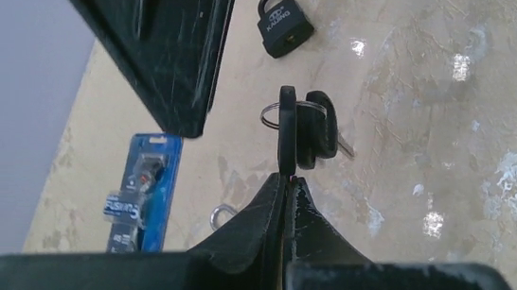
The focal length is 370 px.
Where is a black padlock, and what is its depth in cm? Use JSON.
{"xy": [285, 27], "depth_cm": 39.6}
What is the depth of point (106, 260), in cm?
3.3
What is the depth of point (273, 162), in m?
0.393
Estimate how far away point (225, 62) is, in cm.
46.7
